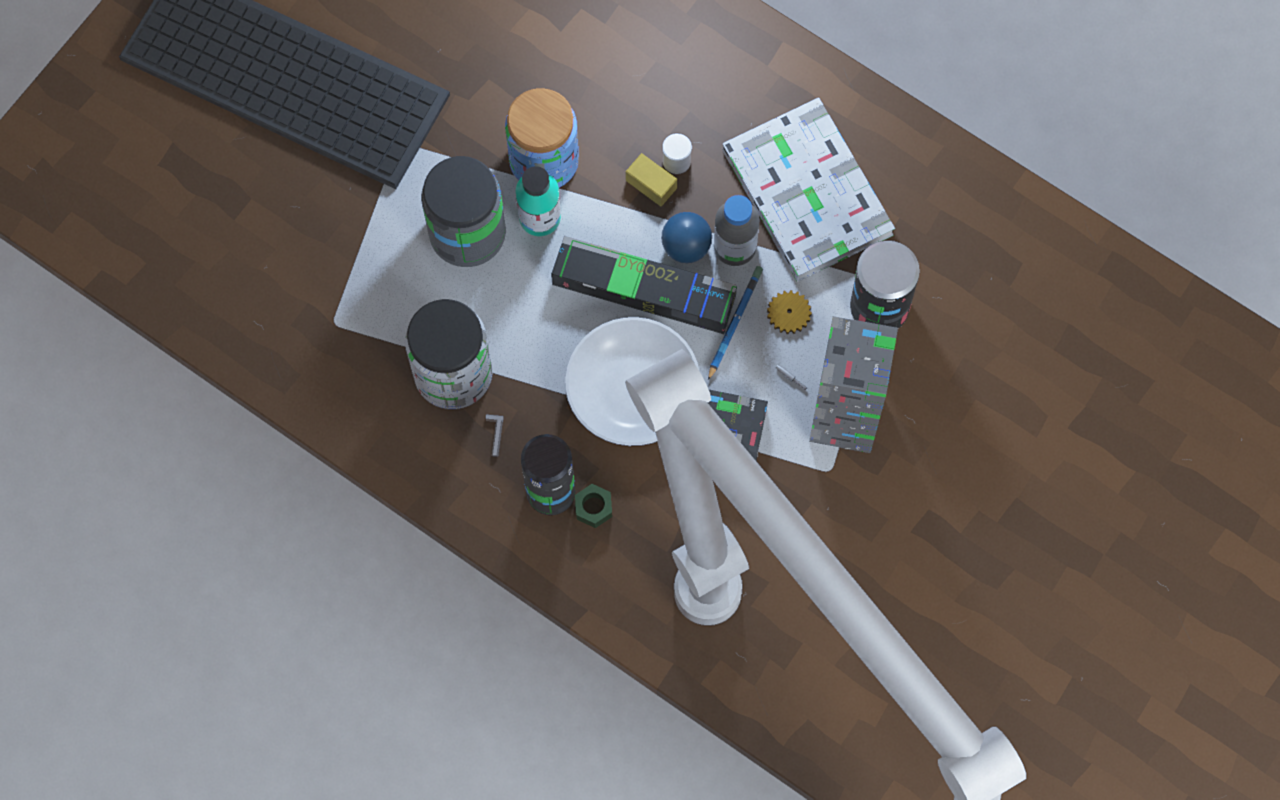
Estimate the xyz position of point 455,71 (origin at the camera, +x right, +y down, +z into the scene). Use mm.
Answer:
(-211, -375, 3019)

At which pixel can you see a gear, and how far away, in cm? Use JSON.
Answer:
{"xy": [786, 318], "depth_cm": 291.6}

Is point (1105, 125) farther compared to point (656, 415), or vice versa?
point (1105, 125)

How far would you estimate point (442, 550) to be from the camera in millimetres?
3588

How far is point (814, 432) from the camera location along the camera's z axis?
2844 millimetres

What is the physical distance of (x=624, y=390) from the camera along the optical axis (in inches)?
113.99

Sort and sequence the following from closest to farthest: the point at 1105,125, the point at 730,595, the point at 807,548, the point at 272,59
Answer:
the point at 807,548
the point at 730,595
the point at 272,59
the point at 1105,125

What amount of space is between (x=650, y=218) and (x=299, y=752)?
97.9 cm

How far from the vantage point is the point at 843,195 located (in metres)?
2.946

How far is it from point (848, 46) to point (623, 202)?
3.119 feet

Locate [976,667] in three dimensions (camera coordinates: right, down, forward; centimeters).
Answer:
(35.7, 28.4, 280.3)

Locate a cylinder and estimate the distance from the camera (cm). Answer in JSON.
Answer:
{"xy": [676, 153], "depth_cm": 294.2}

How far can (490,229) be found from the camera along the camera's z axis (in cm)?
286.6

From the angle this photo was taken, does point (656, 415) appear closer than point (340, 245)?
Yes

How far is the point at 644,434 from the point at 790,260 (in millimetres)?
257

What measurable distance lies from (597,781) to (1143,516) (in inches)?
37.53

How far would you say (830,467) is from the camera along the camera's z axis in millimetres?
2871

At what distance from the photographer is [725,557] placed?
266.9cm

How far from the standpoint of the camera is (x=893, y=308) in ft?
9.305
